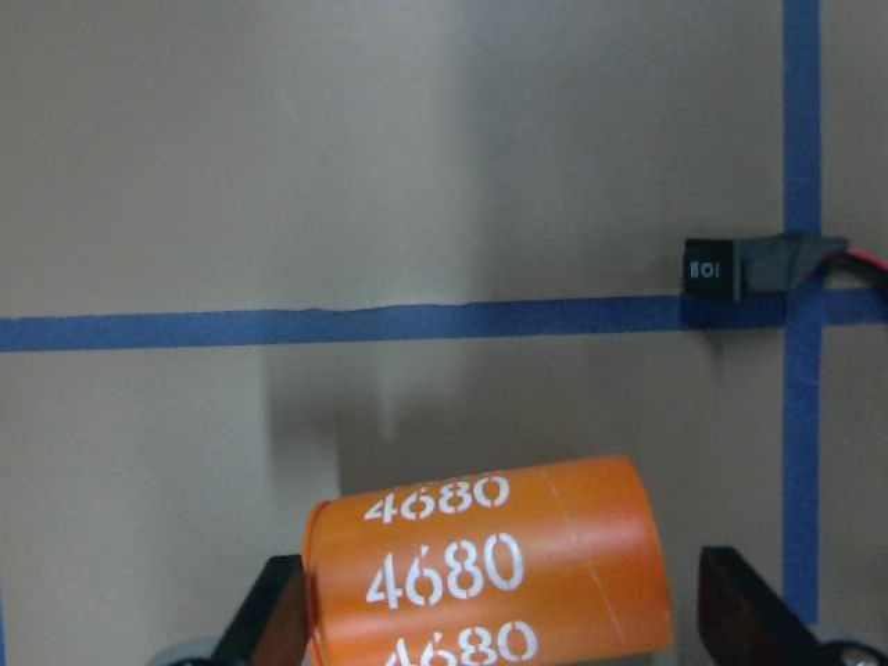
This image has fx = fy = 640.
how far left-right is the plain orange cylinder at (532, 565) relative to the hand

right: 6 mm

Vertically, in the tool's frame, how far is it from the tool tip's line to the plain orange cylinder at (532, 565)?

up: 10 mm

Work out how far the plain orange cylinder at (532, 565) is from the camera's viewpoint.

around 138 mm

